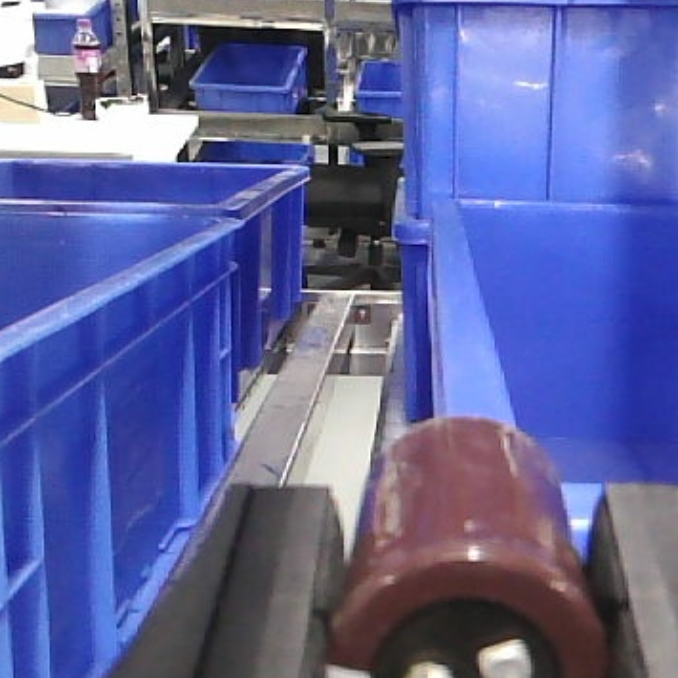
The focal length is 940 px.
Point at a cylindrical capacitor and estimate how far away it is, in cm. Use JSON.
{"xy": [466, 675], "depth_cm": 9.1}
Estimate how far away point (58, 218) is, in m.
0.619
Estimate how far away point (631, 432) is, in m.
0.662
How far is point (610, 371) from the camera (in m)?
0.653
